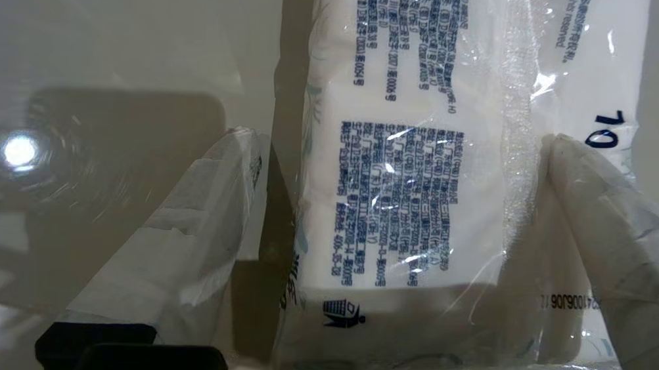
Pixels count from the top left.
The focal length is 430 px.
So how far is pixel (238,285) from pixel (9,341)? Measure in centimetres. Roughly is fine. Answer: Roughly 14 cm.
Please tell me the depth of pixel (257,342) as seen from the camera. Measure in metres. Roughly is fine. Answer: Close to 0.28 m.
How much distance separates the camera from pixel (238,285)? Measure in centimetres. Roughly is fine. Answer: Pixel (238,285) sits about 28 cm away.
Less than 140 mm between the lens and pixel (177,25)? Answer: Nope
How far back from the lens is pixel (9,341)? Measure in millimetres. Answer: I'd say 282 mm.
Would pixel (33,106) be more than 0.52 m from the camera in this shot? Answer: Nope
